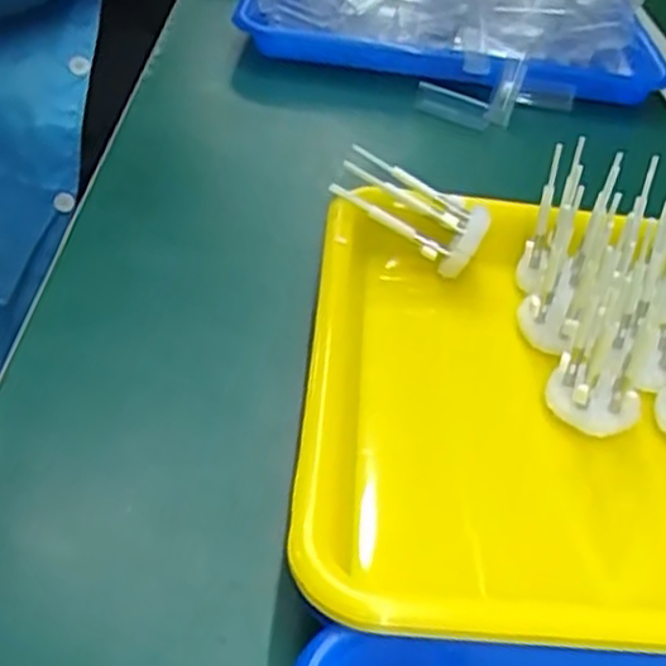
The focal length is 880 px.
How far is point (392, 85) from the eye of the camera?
0.642 metres

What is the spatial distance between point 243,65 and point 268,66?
19mm

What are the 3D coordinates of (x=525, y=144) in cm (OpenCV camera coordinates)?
(13.5, -13.2, 61.0)

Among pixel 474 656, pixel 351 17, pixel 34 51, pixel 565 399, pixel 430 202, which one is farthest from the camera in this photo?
pixel 34 51

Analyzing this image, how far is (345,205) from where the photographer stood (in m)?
0.427

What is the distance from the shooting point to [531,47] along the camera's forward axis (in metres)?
0.670

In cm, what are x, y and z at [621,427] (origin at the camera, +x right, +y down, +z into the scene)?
(11.8, 3.9, 35.3)

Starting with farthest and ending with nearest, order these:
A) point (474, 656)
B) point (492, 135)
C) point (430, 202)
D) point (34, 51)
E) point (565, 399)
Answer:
point (34, 51) → point (492, 135) → point (430, 202) → point (565, 399) → point (474, 656)

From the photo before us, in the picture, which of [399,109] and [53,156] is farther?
[53,156]

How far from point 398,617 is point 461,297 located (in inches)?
8.14

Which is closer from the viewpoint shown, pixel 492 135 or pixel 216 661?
pixel 216 661

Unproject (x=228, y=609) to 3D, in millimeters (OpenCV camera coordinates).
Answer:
(-34, 91, 293)

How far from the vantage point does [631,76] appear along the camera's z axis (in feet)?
2.157

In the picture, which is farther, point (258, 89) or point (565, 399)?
point (258, 89)

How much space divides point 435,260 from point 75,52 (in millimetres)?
622

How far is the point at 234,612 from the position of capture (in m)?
0.292

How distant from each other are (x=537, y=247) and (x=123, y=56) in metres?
0.774

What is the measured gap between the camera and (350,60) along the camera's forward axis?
2.191ft

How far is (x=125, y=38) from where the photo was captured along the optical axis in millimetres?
1045

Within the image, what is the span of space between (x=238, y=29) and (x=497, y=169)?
0.219 m

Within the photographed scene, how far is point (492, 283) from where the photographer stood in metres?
0.438

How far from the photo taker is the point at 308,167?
21.75 inches

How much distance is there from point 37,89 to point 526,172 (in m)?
0.536
